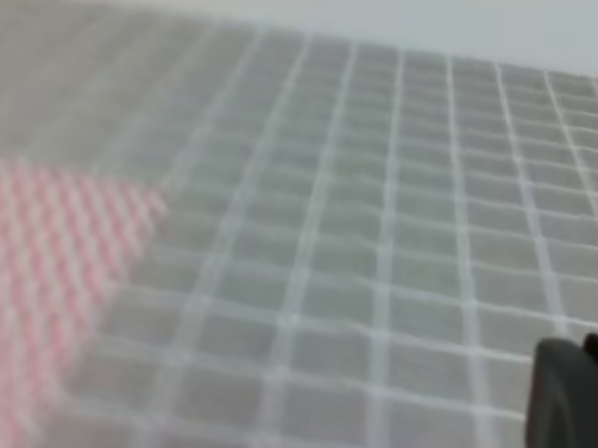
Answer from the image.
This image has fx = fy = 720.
the towel at <17, 278> / the surface at <265, 437> distance: 162 millimetres
distance the surface at <427, 421> to the surface at <260, 239>: 157 millimetres
depth reading for the towel at <17, 278>: 375 millimetres
farther item, the surface at <117, 2> vs the surface at <427, 421>: The surface at <117, 2>
